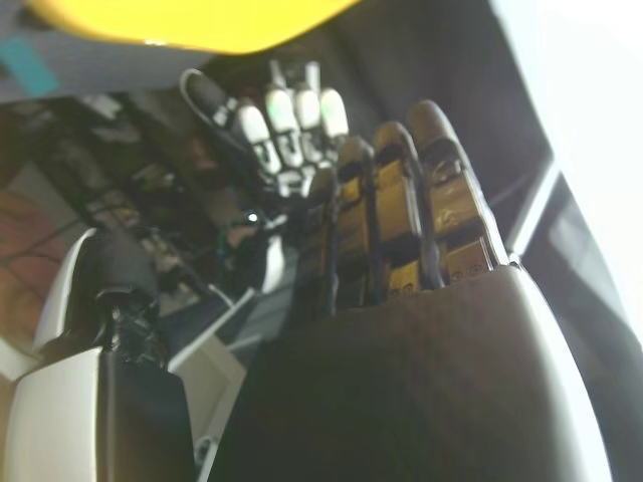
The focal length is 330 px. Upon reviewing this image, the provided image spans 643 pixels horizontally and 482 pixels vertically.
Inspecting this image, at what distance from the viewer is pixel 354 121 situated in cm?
80.3

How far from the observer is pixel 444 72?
0.669 meters
